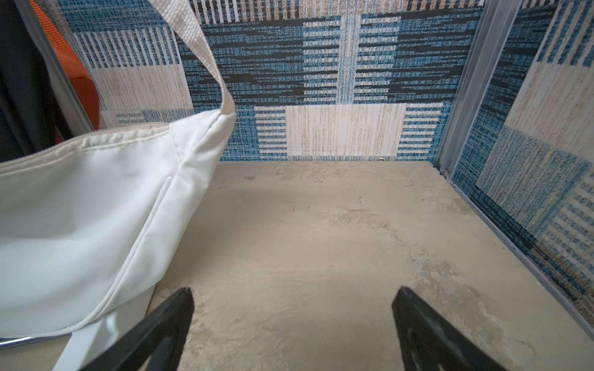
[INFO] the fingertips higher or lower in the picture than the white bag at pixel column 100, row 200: lower
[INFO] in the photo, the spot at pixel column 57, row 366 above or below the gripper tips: below
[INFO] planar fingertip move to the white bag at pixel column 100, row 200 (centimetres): left: 14 / up: 1
